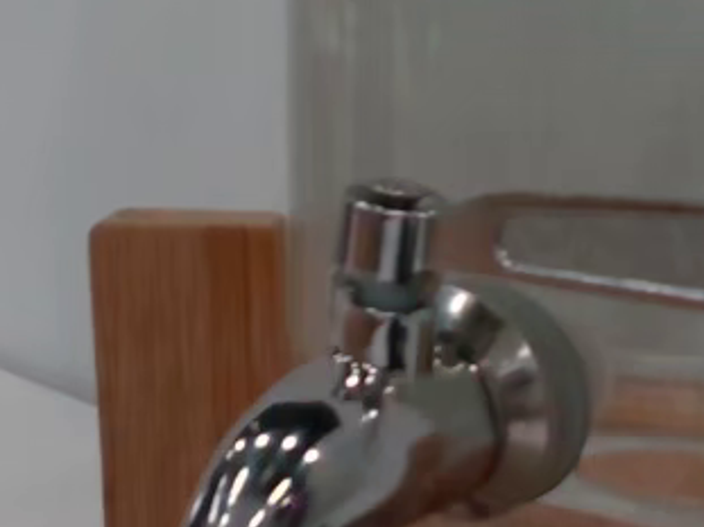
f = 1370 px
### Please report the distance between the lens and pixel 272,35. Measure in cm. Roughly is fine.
48 centimetres

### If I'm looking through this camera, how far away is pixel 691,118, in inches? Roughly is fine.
7 inches

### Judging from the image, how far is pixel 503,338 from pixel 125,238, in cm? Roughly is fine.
9 centimetres

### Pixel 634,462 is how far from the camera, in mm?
203 millimetres

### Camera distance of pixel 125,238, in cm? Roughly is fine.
25 centimetres

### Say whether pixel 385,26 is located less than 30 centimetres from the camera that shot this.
yes

